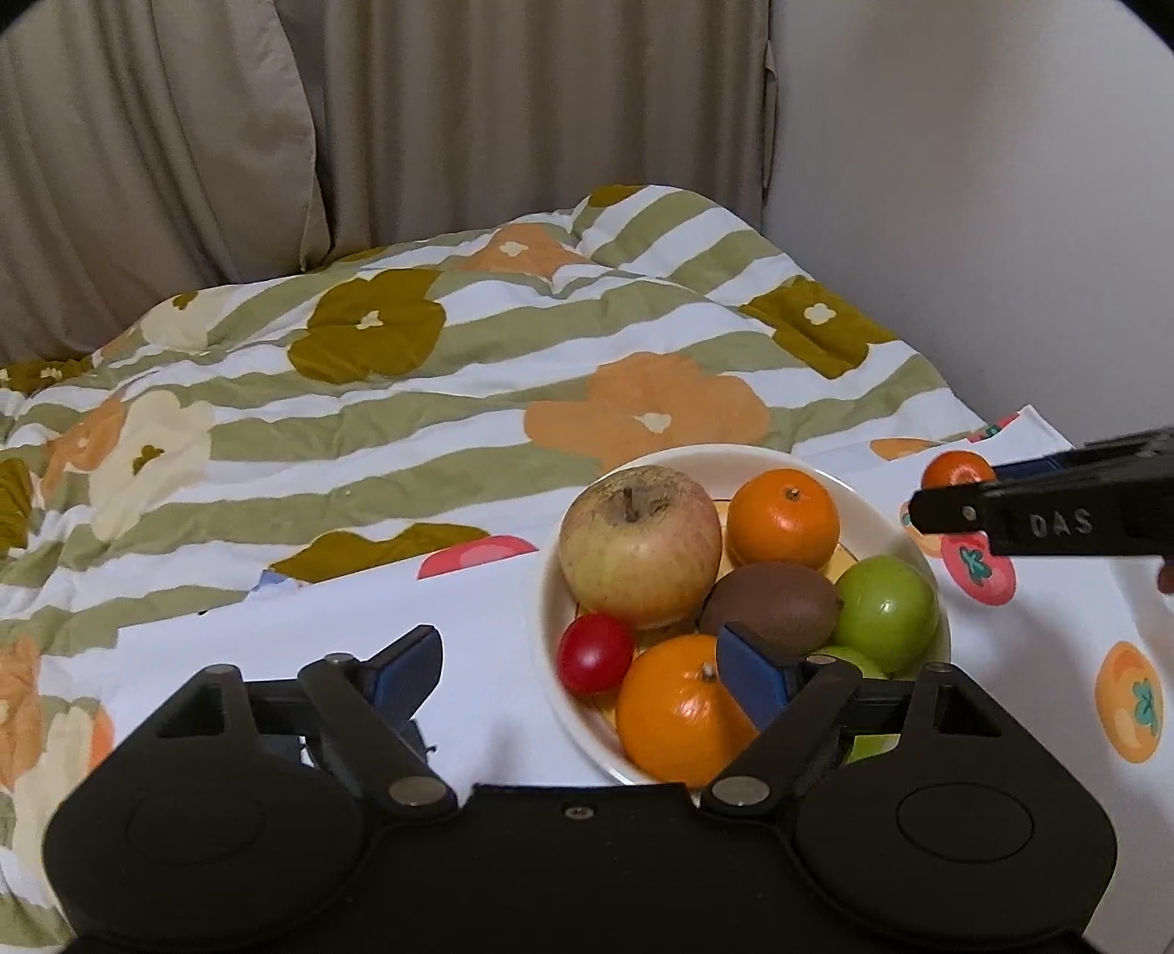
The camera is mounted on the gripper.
Q1. Tell me the distance from the camera to the bowl at (719, 468). Give it in mm. No need to be exact.
A1. 298 mm.

Q2. the depth at the pale apple at (642, 534) (mm)? No need to be exact.
A2. 218 mm.

Q3. For the tangerine at (780, 514) and the small red fruit at (596, 647), which is farther from the camera?
A3. The tangerine.

Q4. Let's figure out how wide the pale apple at (642, 534) is. Give it in mm. No need to be exact.
A4. 68 mm.

